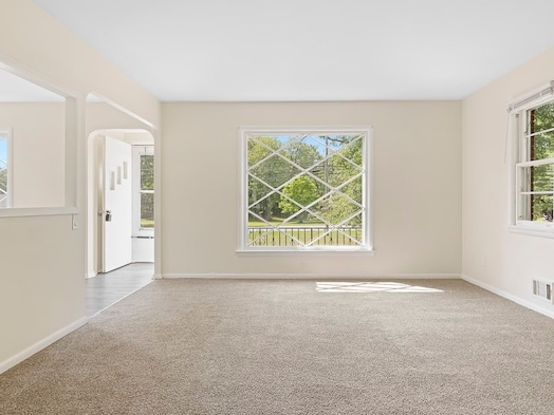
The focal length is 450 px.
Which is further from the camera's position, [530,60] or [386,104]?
[386,104]

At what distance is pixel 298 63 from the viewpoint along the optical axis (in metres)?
4.53

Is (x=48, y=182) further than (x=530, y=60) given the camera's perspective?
Yes

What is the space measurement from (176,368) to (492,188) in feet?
13.8

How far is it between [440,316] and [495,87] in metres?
2.80

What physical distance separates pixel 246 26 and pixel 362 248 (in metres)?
3.61

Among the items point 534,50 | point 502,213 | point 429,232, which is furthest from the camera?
point 429,232

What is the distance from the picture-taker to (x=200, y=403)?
7.60 ft

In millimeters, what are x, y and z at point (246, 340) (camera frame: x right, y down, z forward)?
(-227, 1005, 3392)

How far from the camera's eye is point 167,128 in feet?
20.3

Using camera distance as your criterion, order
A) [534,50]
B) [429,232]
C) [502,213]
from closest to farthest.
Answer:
1. [534,50]
2. [502,213]
3. [429,232]

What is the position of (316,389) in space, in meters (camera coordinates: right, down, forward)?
(0.22, 1.01, 2.49)

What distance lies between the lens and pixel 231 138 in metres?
6.21

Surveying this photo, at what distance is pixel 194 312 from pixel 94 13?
2.68 metres

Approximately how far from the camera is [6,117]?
632 cm

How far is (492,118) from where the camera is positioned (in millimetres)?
5260

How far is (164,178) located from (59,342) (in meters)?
3.18

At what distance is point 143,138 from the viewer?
8.02 meters

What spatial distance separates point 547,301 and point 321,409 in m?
2.97

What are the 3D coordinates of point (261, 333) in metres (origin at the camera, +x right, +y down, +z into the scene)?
(-0.12, 1.00, 3.58)

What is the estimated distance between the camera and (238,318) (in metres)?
4.04

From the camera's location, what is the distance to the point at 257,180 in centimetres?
637

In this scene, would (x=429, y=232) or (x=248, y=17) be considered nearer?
(x=248, y=17)
